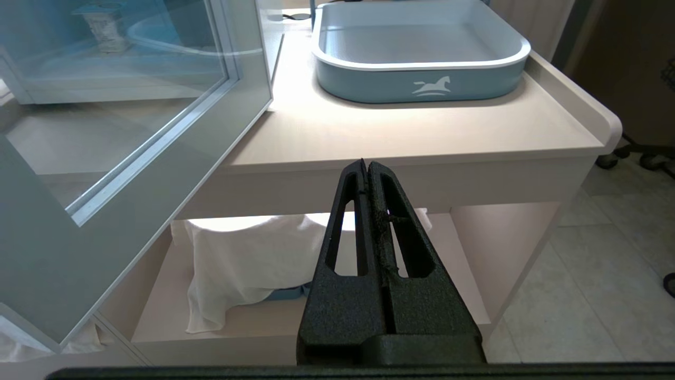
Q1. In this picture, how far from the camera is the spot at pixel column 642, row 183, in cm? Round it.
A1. 162

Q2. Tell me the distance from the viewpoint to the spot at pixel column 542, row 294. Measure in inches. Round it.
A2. 49

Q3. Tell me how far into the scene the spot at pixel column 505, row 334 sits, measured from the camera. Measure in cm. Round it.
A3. 115

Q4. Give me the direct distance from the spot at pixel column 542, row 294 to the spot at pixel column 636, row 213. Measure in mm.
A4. 684

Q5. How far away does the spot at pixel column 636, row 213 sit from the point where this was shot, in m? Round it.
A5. 1.50

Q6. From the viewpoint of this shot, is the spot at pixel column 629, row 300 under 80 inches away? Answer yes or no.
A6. Yes

